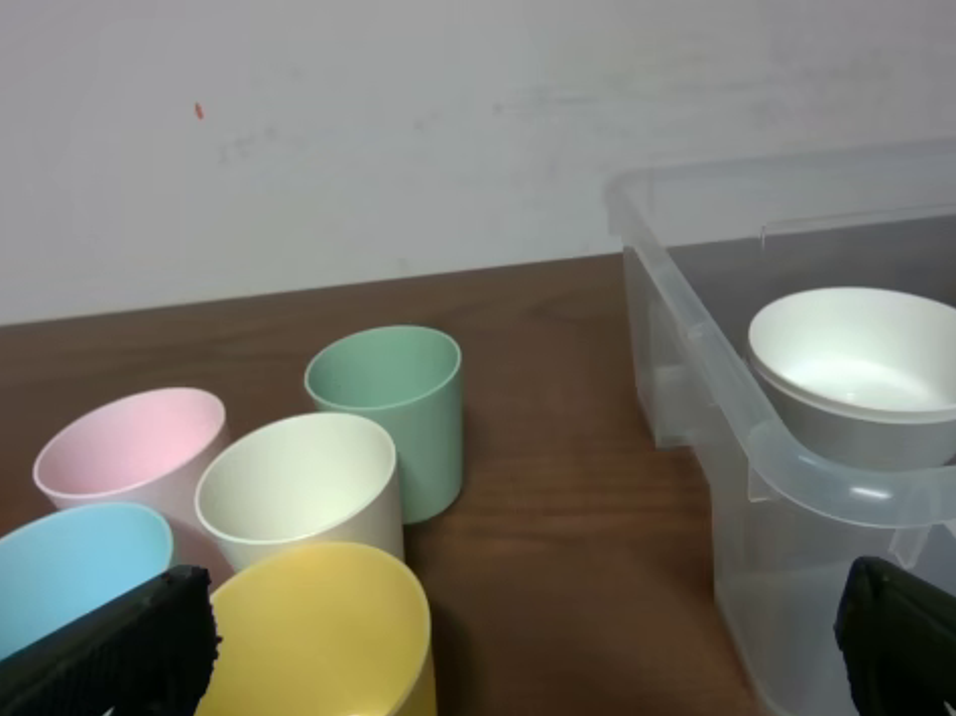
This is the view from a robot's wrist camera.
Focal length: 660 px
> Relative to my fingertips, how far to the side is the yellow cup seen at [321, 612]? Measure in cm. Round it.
Close to 7 cm left.
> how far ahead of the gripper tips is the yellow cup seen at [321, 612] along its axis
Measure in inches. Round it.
About 4 in along the axis.
